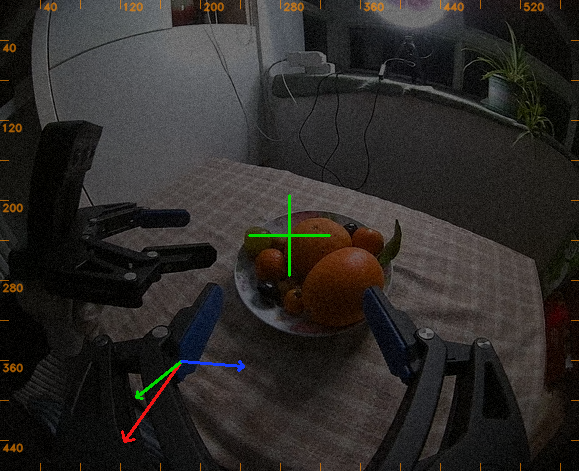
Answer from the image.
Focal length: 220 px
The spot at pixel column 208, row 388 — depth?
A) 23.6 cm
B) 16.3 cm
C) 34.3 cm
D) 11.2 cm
B) 16.3 cm
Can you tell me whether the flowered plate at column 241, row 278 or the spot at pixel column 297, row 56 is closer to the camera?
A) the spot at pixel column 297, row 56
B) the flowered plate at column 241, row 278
B) the flowered plate at column 241, row 278
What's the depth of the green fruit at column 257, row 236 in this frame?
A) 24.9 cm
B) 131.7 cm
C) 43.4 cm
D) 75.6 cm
A) 24.9 cm
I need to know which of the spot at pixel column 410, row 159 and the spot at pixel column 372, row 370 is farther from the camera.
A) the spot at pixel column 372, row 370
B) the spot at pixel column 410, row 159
B) the spot at pixel column 410, row 159
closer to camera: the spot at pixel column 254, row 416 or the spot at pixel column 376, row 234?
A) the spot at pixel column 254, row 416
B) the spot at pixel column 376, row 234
A) the spot at pixel column 254, row 416
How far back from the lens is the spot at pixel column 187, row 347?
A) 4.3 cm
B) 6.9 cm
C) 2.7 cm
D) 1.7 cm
B) 6.9 cm
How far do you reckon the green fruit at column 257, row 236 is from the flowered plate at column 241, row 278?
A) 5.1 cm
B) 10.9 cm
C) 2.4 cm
A) 5.1 cm
